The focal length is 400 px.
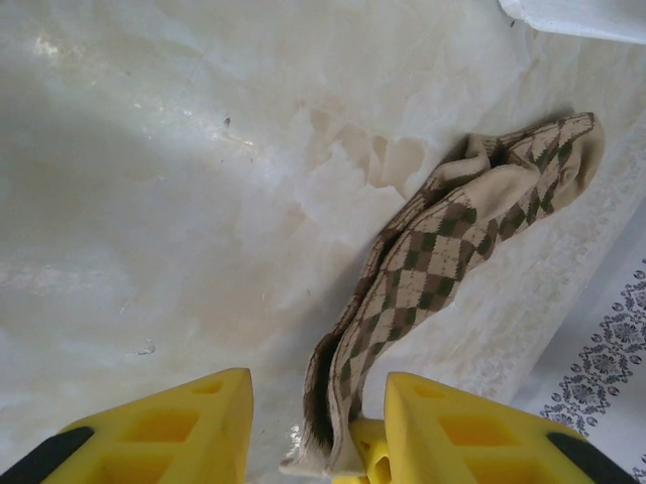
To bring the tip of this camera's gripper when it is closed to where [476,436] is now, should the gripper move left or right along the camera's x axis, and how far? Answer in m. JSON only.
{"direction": "right", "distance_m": 0.029}

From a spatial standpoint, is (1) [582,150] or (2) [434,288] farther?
(1) [582,150]

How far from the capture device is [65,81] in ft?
0.297

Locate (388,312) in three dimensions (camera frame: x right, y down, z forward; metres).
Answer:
(0.039, 0.037, 0.218)

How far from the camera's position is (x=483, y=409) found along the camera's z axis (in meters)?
0.072

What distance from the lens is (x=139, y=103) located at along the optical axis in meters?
0.103

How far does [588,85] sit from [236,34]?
0.276 meters

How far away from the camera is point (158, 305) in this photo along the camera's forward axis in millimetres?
134

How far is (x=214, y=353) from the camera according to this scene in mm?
162

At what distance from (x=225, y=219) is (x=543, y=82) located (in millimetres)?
212

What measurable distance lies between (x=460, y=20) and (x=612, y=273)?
65.1 cm

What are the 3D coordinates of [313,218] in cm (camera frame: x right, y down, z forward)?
(-0.1, -1.1, 16.2)

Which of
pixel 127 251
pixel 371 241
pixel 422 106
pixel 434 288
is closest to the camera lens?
pixel 127 251

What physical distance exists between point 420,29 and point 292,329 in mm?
138

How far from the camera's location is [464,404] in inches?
2.87

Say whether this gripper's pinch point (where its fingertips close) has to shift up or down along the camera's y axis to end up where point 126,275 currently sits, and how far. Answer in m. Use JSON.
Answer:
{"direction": "up", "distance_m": 0.025}

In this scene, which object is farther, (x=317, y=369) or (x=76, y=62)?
(x=317, y=369)

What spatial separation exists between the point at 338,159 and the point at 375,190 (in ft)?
0.100

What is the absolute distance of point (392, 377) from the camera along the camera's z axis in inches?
3.45

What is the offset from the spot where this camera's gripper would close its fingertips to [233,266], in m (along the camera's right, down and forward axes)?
(-0.031, -0.026, 0.053)

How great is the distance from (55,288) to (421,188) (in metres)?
0.161

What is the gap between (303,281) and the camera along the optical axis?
0.579 ft

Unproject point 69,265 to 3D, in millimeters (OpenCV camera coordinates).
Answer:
(-69, 6, 110)

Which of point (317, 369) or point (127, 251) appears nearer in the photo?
point (127, 251)

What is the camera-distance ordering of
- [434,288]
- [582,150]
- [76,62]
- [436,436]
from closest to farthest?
[436,436]
[76,62]
[434,288]
[582,150]

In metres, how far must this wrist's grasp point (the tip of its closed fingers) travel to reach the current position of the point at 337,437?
0.101

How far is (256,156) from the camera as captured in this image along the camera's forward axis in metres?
0.132
